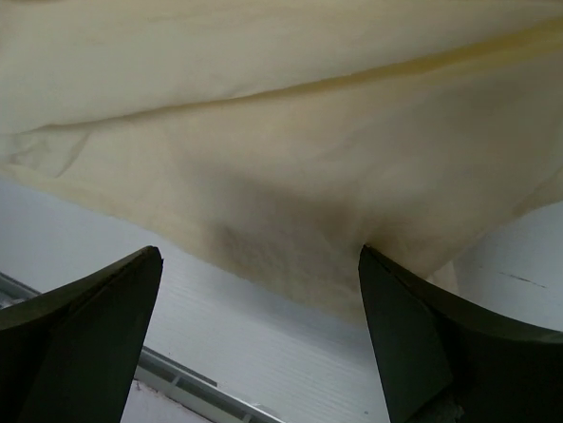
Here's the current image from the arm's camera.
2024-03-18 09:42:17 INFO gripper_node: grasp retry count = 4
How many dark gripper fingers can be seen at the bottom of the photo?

Two

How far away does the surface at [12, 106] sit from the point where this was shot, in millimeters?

206 millimetres.

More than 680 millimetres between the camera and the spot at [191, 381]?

No.

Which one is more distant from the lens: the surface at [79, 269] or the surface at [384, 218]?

The surface at [79, 269].

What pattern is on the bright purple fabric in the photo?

The fabric isn't purple; it's a plain pale yellow or cream.

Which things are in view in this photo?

A cloth, a pale surface, gripper fingers and a slotted strip along the surface's edge

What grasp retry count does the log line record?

4

